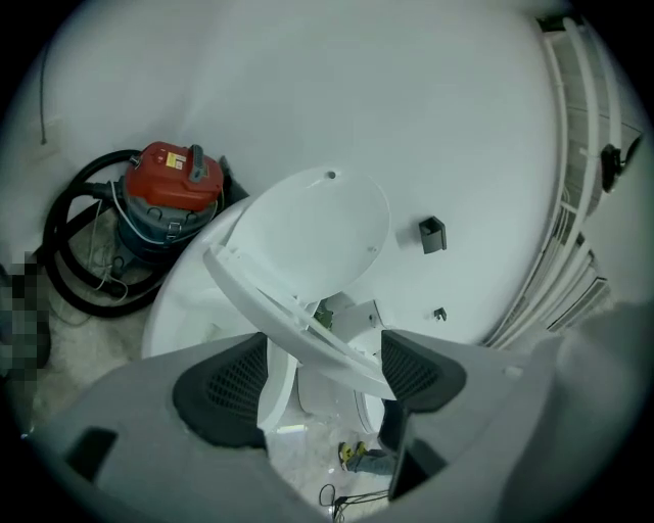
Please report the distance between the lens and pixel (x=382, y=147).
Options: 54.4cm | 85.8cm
54.4cm

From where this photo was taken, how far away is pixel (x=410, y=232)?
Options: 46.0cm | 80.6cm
80.6cm

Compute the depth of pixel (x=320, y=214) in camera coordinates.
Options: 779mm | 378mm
378mm

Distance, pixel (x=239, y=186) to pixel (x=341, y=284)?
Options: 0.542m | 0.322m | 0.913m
0.542m

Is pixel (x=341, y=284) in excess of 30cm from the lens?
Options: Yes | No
Yes

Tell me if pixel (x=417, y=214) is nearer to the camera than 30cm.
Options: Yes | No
No

